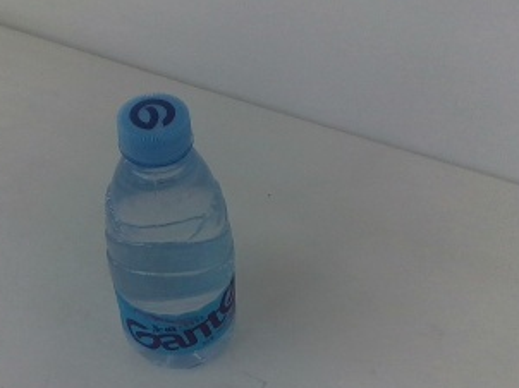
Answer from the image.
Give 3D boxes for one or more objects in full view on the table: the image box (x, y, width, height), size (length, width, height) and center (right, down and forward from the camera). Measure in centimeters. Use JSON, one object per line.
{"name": "blue plastic water bottle", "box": [105, 94, 130, 273], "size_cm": [5.6, 4.5, 17.1], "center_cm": [-4.2, 3.6, 38.2]}

